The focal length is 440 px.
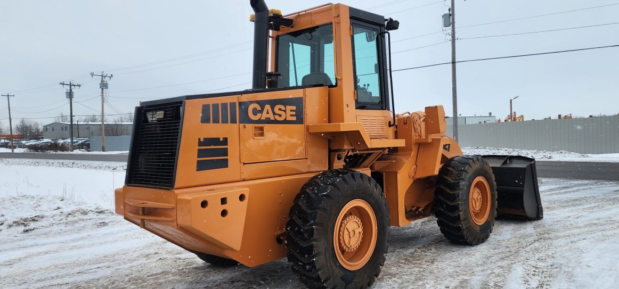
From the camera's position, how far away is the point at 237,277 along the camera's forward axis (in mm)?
4822

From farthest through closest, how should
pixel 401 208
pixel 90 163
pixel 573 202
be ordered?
pixel 90 163 > pixel 573 202 > pixel 401 208

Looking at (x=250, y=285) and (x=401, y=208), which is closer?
(x=250, y=285)

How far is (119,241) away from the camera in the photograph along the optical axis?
672 centimetres

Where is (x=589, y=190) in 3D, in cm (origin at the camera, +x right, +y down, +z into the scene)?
(667, 110, 1029)

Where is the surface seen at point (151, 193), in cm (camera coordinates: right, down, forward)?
(-132, 41, 375)

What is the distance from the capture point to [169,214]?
347cm

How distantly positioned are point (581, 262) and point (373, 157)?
252cm

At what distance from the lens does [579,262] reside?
15.4ft

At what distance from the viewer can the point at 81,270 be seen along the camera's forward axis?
5.27 metres

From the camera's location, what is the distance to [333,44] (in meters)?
4.76

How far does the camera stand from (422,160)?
573 cm

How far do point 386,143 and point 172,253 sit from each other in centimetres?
315

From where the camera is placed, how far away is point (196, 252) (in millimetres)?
4691

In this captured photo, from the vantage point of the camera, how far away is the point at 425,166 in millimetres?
5672

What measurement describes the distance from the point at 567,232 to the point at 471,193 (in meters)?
1.62

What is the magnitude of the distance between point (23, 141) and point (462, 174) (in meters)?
88.5

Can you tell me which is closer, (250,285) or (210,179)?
(210,179)

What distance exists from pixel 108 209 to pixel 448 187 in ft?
22.1

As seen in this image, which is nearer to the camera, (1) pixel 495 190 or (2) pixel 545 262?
(2) pixel 545 262

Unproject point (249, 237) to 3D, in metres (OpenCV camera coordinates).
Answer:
(-0.53, 0.81, 3.89)

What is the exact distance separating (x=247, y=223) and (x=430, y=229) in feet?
12.9

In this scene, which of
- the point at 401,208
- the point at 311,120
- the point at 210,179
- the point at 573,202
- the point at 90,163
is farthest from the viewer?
the point at 90,163
